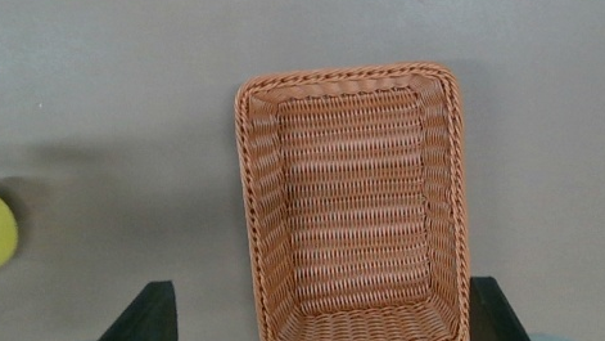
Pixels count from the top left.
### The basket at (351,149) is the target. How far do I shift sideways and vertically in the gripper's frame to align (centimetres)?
0.9 centimetres to the right and 4.3 centimetres down

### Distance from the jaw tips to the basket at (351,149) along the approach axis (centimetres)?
43.3 centimetres

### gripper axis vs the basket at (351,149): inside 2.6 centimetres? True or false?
False

